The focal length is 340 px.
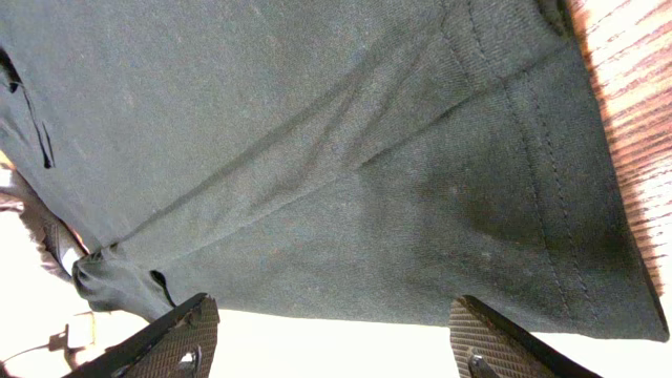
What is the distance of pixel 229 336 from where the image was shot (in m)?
0.34

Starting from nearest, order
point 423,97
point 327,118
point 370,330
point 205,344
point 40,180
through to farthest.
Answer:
point 205,344 → point 423,97 → point 327,118 → point 370,330 → point 40,180

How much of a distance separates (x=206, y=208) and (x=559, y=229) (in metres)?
0.21

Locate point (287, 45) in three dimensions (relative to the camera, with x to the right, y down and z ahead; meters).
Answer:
(-0.019, -0.057, 0.137)

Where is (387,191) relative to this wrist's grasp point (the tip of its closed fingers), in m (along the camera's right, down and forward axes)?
(0.023, -0.033, 0.048)

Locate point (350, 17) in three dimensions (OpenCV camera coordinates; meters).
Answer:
(0.006, -0.058, 0.117)

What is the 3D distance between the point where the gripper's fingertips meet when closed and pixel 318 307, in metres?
0.13

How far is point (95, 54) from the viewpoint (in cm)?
23.0

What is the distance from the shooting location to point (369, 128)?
0.438 feet

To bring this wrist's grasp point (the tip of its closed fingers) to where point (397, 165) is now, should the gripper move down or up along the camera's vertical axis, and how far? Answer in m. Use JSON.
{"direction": "up", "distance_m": 0.044}

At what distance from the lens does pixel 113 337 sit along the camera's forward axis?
538 millimetres

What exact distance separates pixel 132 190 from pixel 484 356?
1.041ft

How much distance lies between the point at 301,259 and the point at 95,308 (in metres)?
0.53

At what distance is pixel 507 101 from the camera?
0.331ft

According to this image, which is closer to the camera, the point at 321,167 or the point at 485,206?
the point at 485,206

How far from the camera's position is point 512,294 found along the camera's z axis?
0.13 metres

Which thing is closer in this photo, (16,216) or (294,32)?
(294,32)

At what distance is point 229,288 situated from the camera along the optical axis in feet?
0.93

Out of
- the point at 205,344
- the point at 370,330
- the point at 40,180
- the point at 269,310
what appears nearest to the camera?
the point at 205,344

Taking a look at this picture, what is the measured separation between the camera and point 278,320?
10.21 inches

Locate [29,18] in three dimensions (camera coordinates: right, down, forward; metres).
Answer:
(-0.234, -0.131, 0.261)

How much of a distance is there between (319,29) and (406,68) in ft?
0.12

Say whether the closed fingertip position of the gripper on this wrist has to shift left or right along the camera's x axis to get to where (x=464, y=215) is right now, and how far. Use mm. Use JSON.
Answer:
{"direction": "right", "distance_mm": 49}

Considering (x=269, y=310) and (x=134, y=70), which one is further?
(x=269, y=310)

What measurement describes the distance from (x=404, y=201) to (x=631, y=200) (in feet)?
0.23

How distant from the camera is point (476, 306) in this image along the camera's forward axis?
0.269ft

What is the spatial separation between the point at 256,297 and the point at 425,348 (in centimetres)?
13.7
